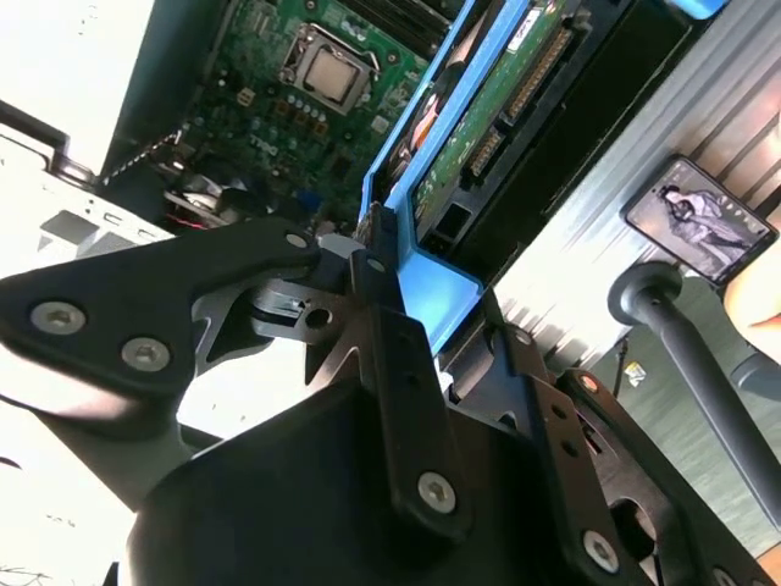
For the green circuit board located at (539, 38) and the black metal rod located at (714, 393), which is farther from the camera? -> The black metal rod.
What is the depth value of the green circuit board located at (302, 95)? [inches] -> About 16.2 inches.
